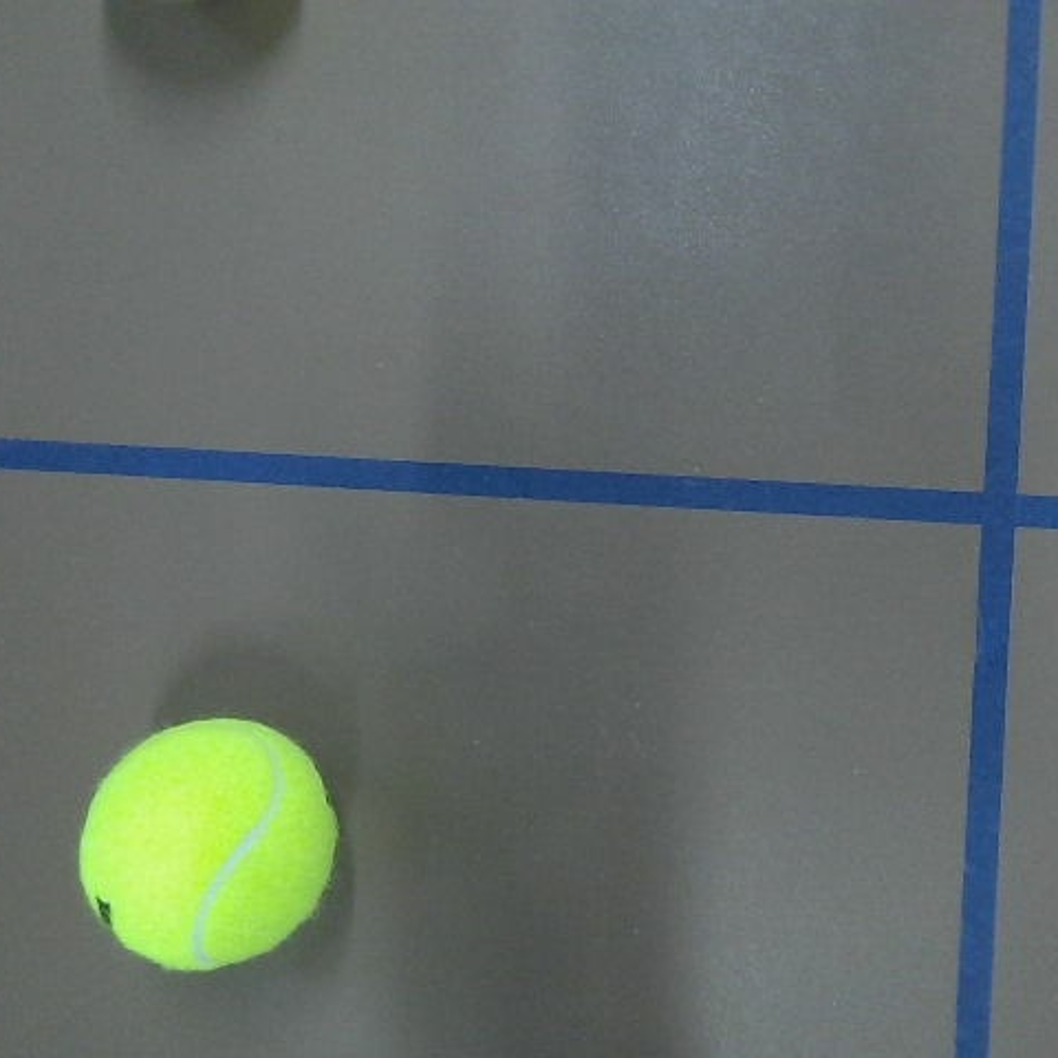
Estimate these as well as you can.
- true width of the ball: 0.07 meters.
- the ball observed depth: 0.27 meters.
